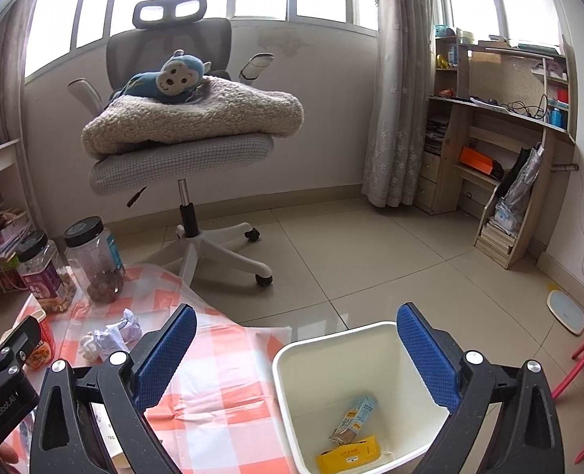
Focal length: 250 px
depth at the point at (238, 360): 32.1 cm
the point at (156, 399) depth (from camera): 6.5 cm
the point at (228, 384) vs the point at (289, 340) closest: the point at (228, 384)
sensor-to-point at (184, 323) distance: 9.8 cm
